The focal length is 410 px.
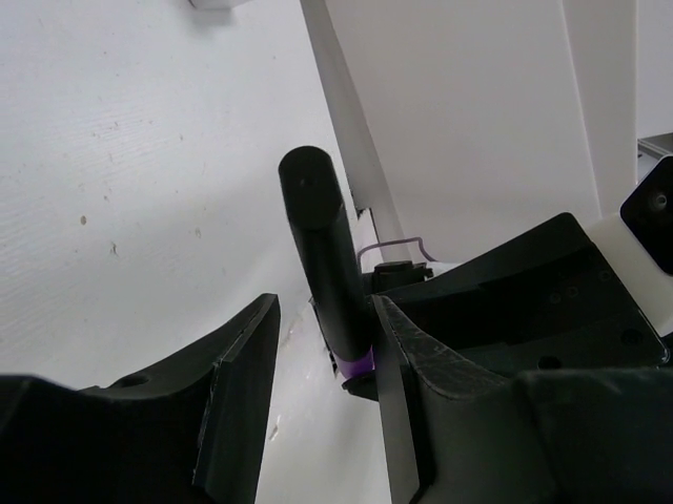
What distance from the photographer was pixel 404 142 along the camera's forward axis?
2.759 feet

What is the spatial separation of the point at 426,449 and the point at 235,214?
37.9cm

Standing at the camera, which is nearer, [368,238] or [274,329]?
[274,329]

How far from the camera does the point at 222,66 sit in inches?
16.94

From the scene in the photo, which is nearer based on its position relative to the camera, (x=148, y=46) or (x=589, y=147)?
(x=148, y=46)

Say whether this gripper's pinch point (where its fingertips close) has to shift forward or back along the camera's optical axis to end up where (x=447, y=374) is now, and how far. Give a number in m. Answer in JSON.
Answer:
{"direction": "back", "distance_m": 0.073}

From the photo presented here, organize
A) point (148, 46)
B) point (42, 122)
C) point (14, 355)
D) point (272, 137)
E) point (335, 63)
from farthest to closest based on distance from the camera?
point (335, 63) → point (272, 137) → point (148, 46) → point (42, 122) → point (14, 355)

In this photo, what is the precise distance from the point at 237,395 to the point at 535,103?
89.2cm

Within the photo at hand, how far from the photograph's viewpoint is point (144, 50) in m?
0.326

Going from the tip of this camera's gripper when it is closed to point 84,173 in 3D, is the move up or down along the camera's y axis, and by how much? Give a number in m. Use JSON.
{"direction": "up", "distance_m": 0.070}

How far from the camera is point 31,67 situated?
23.7 centimetres

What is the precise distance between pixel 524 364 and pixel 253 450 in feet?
0.368

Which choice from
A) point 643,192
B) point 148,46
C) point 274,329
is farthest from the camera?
point 148,46

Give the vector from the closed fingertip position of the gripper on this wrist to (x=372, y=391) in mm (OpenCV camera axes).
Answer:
(18, 34, 7)

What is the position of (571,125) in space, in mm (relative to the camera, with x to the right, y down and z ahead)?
(467, -267, 820)

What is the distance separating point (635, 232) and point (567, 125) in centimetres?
75.6

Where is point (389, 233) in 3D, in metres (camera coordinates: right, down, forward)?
(0.112, -0.055, 0.926)

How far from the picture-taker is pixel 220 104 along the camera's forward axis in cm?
41.8

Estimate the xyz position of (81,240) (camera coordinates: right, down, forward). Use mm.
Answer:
(-159, -10, 251)

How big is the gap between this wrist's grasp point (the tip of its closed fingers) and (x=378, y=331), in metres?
0.040

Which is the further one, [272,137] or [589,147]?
[589,147]

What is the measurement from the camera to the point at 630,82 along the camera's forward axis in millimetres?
780

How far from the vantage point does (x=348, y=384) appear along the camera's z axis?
0.156 m

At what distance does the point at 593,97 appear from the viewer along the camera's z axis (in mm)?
799

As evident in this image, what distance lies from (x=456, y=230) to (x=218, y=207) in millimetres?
645

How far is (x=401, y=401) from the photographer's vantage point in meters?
0.070

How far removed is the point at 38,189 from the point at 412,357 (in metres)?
0.243
